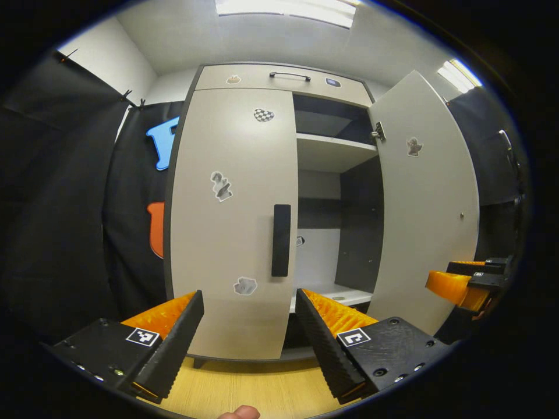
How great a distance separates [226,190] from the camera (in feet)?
1.063

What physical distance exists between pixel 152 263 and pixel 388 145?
3.011ft

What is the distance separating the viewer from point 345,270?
594mm

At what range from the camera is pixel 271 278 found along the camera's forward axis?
1.074 feet

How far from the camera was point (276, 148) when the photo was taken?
347 mm

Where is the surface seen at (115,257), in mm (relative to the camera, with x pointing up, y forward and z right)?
(-244, 558, -714)

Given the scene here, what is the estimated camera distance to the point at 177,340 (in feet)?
0.218

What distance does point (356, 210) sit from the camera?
560mm

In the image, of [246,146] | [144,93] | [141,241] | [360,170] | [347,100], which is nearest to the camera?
[246,146]

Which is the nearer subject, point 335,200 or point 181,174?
point 181,174

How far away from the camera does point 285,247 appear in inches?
11.99

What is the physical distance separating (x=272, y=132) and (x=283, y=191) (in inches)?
5.47

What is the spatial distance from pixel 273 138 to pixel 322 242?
45.6 cm

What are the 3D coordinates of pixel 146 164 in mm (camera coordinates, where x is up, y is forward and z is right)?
(236, 662, -591)

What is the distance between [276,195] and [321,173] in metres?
0.382

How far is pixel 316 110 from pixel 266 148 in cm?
26.1

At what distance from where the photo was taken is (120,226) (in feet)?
1.907

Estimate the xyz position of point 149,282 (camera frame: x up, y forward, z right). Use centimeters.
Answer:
(-35.6, 59.0, -54.1)

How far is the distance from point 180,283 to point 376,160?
1.868ft

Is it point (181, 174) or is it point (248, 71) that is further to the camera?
point (248, 71)

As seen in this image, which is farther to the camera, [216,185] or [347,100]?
[347,100]

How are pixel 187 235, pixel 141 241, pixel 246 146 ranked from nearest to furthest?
pixel 187 235, pixel 246 146, pixel 141 241

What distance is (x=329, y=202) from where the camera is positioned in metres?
0.665
